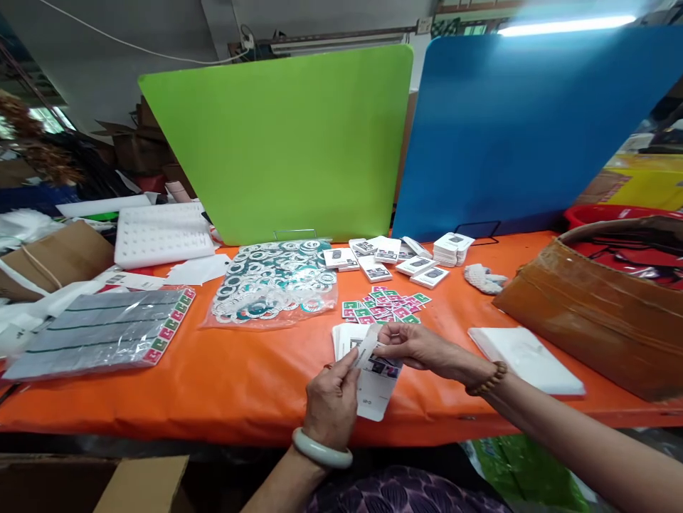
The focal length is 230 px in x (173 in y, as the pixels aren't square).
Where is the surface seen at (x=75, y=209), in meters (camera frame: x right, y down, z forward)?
(-1.011, -0.238, 0.766)

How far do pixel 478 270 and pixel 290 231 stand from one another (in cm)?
58.4

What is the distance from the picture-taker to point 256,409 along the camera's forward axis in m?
0.36

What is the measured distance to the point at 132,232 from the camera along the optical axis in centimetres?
73.9

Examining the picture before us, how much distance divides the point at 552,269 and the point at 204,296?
76.4 centimetres

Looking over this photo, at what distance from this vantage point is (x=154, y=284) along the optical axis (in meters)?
0.65

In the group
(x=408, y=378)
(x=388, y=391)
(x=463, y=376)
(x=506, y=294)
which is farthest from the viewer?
(x=506, y=294)

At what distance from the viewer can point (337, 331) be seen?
454 mm

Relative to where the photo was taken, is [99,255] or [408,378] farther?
[99,255]

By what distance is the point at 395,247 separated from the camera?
0.72 m

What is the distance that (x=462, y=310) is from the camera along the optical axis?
0.55m

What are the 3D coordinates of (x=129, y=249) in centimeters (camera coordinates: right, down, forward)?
(-70.9, -3.2, 68.9)

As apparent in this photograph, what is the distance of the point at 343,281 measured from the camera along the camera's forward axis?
25.16 inches

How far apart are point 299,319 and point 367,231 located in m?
0.45

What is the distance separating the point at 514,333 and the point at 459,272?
267mm

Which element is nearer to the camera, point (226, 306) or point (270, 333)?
point (270, 333)

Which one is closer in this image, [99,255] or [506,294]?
[506,294]

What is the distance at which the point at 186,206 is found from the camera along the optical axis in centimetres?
86.7

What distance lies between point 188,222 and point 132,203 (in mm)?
268

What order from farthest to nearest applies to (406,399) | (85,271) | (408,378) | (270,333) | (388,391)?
(85,271), (270,333), (408,378), (406,399), (388,391)

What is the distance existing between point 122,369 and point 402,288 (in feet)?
2.16

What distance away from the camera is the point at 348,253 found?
721 millimetres

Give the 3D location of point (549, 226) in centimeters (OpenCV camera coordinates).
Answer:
(76.8, -14.6, 92.4)
